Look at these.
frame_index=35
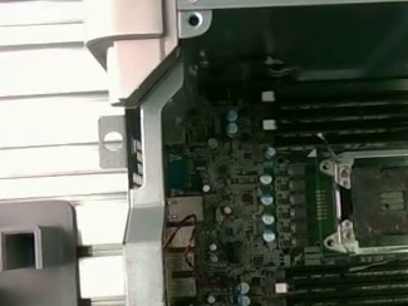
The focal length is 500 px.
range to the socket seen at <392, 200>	0.35 m
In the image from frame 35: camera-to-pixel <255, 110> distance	0.37 m
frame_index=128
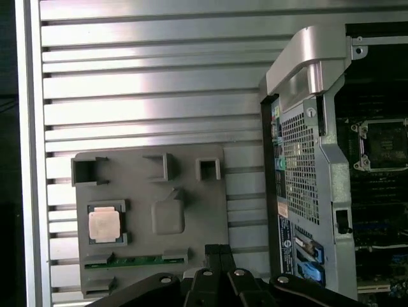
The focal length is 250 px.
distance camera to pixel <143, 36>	0.38 m
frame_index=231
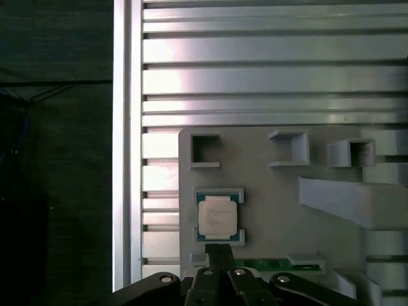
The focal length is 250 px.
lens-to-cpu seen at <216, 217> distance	0.28 m
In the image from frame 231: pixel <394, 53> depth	0.31 m
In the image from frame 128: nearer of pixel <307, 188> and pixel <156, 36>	pixel <307, 188>
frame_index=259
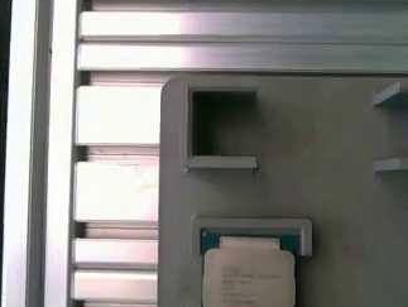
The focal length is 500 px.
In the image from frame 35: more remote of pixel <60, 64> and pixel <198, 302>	pixel <60, 64>
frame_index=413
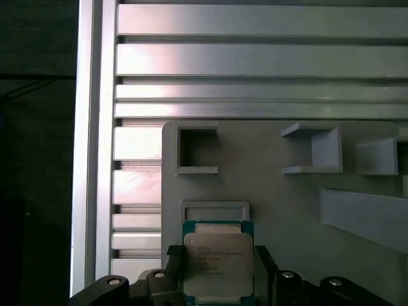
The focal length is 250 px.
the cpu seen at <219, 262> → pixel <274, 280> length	0.04 m
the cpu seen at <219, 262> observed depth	0.15 m
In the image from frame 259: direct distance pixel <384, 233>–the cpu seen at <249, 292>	0.07 m
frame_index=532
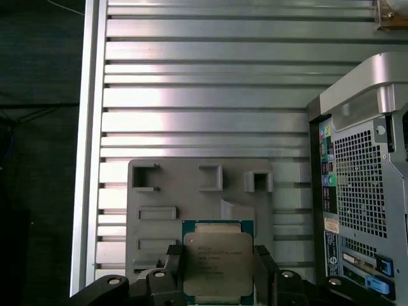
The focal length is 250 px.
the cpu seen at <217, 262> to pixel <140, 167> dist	0.25 m
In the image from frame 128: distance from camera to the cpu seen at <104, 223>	0.35 m
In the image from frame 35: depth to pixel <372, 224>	0.35 m
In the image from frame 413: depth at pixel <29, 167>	1.06 m
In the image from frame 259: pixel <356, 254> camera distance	0.25 m
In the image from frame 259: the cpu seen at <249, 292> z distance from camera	0.23 m
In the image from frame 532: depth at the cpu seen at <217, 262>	0.15 m
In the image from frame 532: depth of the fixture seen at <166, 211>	0.37 m
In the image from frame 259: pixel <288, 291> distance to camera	0.23 m
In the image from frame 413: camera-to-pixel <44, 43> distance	1.11 m
